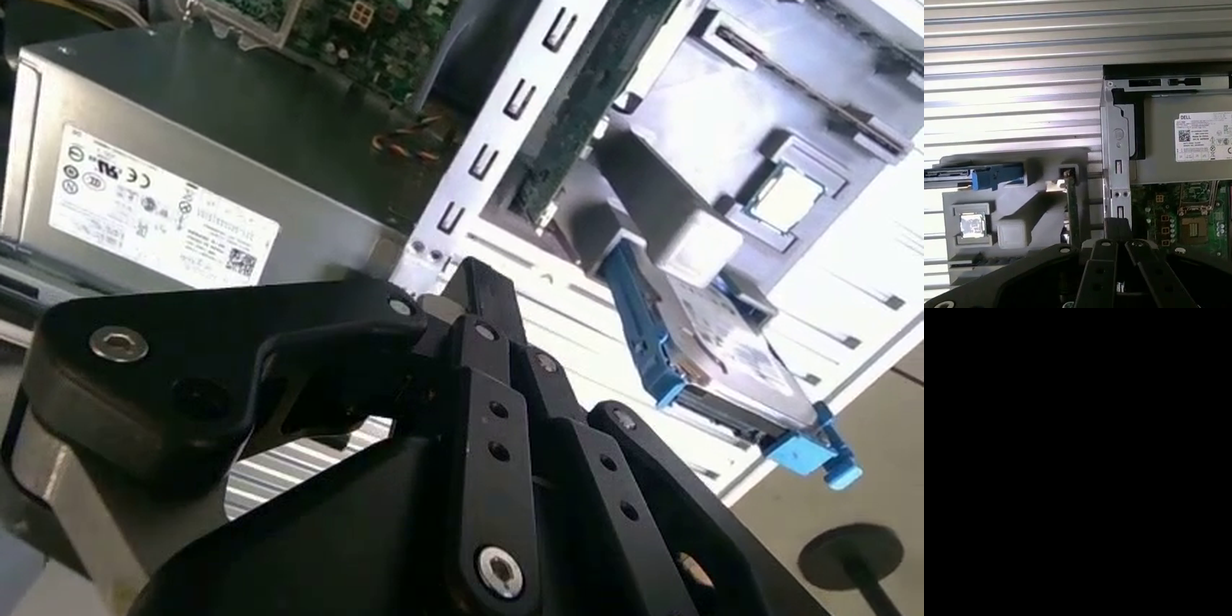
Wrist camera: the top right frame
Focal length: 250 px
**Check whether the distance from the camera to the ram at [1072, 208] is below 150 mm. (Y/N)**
N

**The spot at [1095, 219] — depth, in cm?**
The depth is 38.1 cm.

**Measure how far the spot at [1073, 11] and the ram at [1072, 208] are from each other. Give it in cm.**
28.1 cm

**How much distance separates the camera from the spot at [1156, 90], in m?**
The camera is 0.207 m from the spot at [1156, 90].

